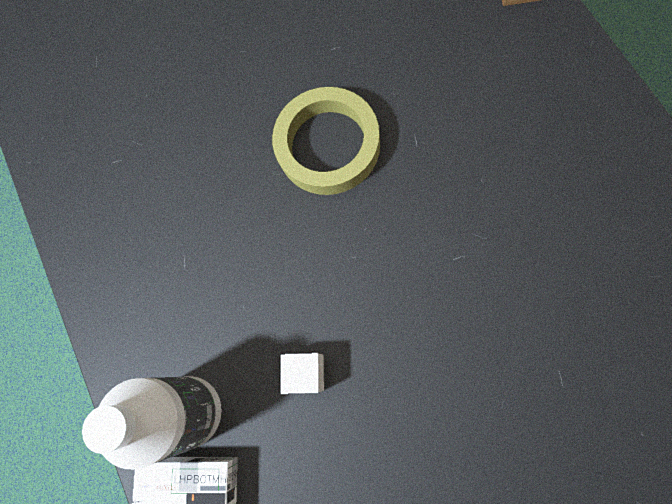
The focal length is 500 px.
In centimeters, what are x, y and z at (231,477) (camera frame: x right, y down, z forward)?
(-9.0, 19.5, 43.9)

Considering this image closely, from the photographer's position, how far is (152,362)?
0.487m

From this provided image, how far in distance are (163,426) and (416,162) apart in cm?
32.4

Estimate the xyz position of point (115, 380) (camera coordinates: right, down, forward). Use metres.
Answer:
(-0.210, 0.122, 0.488)

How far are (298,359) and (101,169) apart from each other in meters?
0.300

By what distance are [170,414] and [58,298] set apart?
0.221 meters

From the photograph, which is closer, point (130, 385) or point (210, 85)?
point (130, 385)

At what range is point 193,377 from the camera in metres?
0.471

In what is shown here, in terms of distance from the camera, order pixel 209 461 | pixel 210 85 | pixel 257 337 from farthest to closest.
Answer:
pixel 210 85 → pixel 257 337 → pixel 209 461

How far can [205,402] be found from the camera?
437 mm

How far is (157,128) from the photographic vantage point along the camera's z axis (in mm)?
544

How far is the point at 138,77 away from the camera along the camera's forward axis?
22.12 inches

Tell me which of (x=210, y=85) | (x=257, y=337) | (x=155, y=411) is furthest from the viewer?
(x=210, y=85)

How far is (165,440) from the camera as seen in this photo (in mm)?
371

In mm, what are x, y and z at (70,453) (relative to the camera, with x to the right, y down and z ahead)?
(-644, 490, 1248)

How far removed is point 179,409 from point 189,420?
1.9 centimetres

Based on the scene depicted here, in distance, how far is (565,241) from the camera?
0.463 m

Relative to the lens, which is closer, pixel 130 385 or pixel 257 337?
pixel 130 385

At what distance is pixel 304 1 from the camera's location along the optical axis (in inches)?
21.94

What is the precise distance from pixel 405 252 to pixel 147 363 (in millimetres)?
268

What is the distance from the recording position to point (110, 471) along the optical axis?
1.226 metres

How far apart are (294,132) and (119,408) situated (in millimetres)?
304
